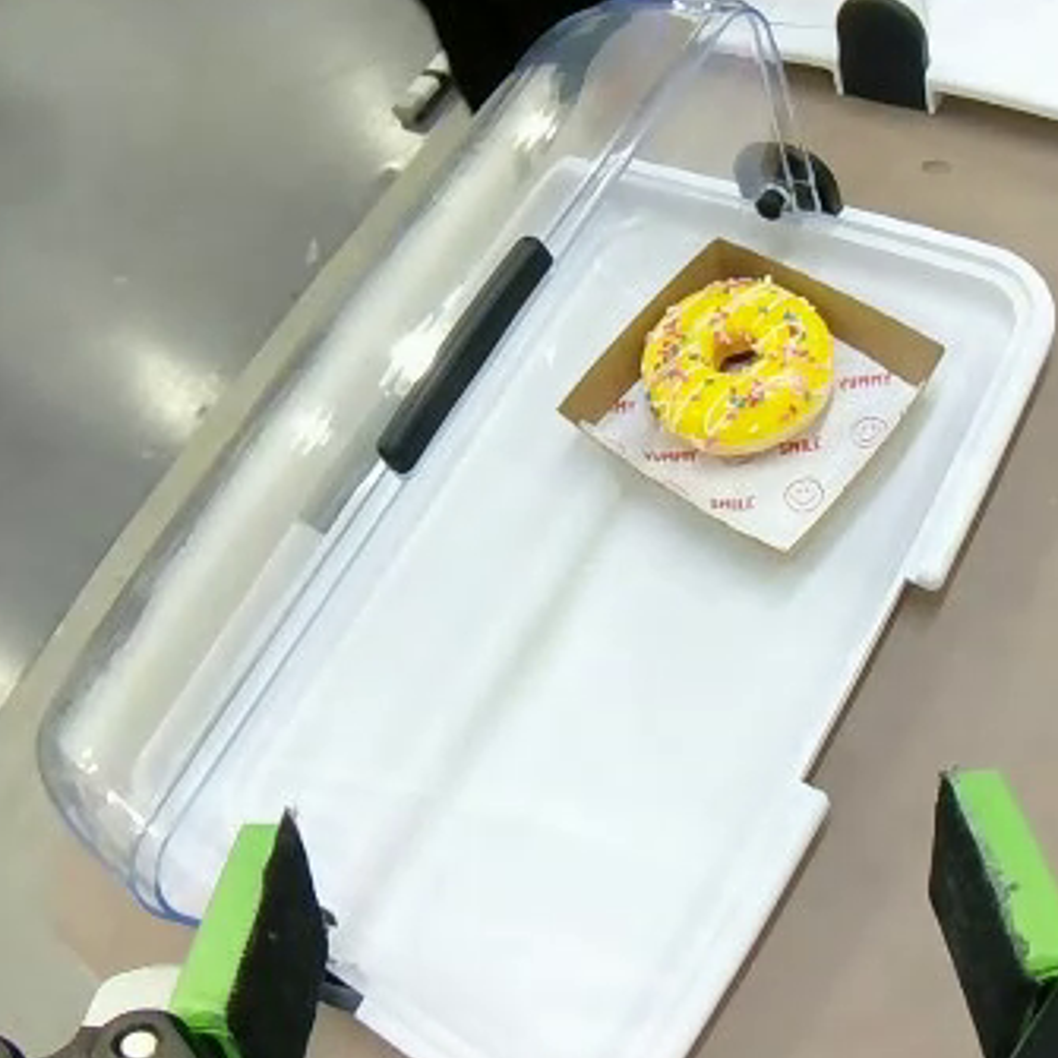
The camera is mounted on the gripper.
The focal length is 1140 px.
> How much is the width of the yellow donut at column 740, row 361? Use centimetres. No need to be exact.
approx. 9 centimetres
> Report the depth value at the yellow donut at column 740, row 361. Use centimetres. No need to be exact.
approx. 55 centimetres
